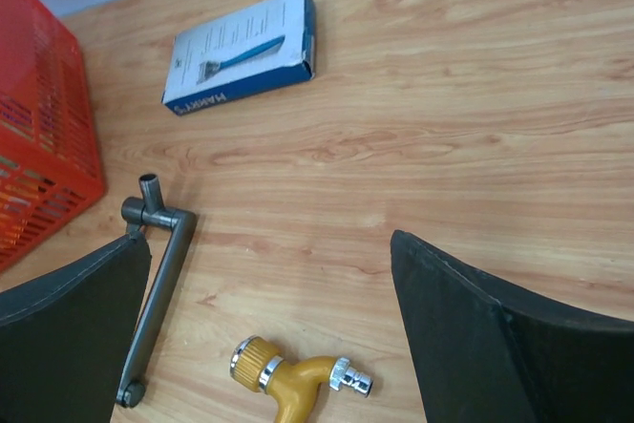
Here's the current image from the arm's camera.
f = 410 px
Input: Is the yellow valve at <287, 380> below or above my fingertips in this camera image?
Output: Below
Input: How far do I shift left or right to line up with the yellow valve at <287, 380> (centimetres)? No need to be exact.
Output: Right by 2 cm
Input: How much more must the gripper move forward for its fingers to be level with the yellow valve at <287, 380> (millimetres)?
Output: Approx. 6 mm
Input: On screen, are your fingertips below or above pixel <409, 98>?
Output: Below
